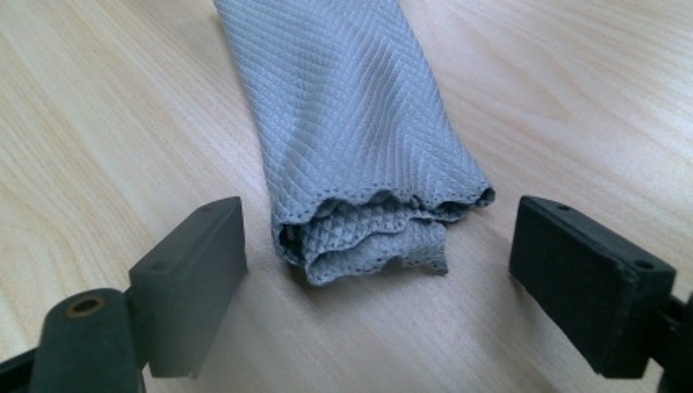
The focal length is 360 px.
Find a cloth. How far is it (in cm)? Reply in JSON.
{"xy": [360, 140], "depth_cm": 9.8}
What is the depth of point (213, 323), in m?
0.073
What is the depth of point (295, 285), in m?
0.103
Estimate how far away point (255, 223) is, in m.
0.113
